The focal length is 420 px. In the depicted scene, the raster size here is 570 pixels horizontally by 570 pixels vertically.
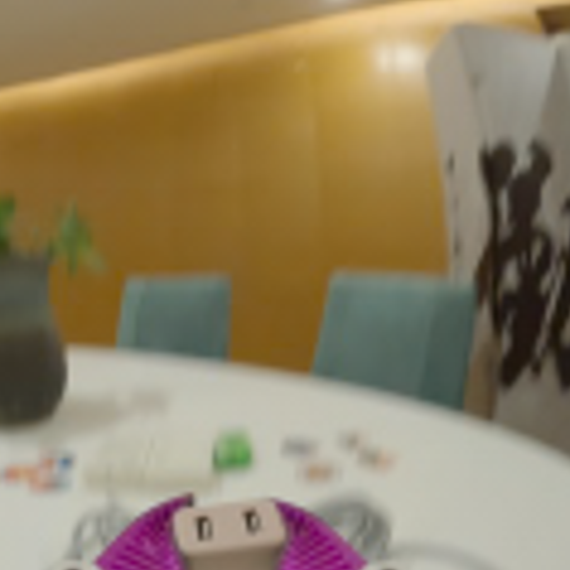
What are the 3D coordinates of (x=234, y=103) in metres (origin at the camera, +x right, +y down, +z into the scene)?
(-0.309, -1.247, 2.690)

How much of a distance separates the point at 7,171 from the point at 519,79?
331.0 cm

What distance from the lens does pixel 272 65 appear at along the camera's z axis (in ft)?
8.54

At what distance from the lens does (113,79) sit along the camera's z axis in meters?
2.91

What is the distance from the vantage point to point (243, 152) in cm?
268.3

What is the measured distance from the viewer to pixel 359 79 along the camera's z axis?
2412 mm

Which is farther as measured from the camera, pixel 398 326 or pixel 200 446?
pixel 398 326

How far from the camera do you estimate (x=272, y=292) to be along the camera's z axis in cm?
265.9

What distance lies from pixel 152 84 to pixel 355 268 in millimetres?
2038

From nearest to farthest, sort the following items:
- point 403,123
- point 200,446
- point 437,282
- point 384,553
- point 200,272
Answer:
1. point 384,553
2. point 200,446
3. point 437,282
4. point 403,123
5. point 200,272

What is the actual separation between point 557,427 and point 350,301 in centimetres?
85.2

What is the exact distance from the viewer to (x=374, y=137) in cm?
240.2

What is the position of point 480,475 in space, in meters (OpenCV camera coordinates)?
(0.253, 0.225, 0.447)

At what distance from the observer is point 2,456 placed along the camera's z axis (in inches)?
18.03

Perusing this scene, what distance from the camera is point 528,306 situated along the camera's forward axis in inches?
44.27

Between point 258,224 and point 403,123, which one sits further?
point 258,224

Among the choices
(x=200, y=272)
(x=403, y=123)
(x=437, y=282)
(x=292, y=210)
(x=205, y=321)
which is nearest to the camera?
(x=437, y=282)

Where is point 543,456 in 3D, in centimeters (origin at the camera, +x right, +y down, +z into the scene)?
(37.7, 22.2, 47.8)

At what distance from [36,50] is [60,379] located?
268.9 centimetres

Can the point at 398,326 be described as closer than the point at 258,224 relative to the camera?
Yes

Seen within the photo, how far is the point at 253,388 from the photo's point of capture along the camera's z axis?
0.85m

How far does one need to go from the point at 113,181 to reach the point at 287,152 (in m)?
1.35

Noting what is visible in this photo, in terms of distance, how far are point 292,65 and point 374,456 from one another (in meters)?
2.66
